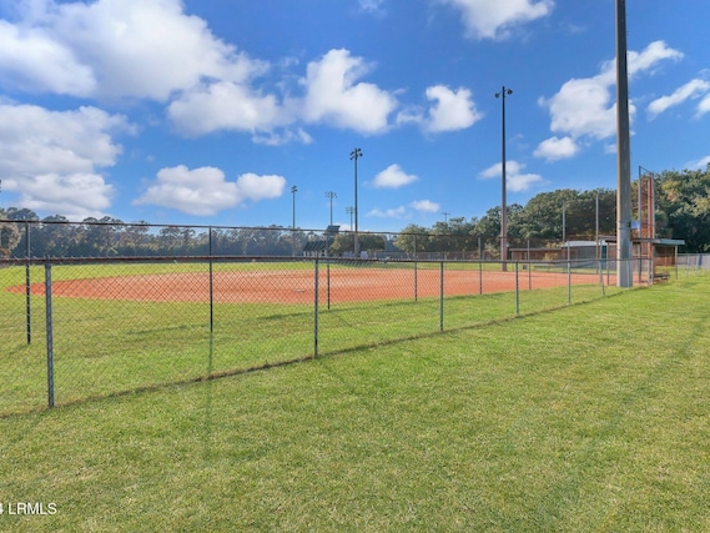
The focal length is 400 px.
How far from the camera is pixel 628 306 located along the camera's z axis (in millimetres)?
11111

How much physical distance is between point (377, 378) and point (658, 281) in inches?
832

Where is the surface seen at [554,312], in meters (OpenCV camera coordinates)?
(5.10, 1.19, 10.09)

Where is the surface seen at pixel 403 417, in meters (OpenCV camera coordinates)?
(0.46, 1.44, 3.77)

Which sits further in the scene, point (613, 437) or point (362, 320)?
point (362, 320)

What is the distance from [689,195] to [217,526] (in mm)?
70991

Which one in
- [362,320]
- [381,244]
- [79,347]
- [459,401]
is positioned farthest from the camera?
[381,244]

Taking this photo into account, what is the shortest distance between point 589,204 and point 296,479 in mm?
81576

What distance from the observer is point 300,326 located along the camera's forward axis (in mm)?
8583

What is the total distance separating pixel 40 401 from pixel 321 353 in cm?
339

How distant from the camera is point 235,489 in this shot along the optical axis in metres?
2.64

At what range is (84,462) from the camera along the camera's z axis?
9.86 ft

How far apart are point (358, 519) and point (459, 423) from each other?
1578 mm

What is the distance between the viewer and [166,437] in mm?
3391

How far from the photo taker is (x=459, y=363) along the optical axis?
5539mm

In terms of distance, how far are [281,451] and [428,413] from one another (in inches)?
58.4

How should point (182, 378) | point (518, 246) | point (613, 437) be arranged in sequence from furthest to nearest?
1. point (518, 246)
2. point (182, 378)
3. point (613, 437)

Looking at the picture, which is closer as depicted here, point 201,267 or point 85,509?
point 85,509

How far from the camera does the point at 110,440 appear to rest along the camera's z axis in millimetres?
3348

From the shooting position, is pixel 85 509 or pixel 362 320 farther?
pixel 362 320

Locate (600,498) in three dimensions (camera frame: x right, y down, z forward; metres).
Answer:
(1.58, 1.49, 2.53)

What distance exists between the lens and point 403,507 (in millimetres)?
2454

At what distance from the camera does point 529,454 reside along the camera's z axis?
3.07m
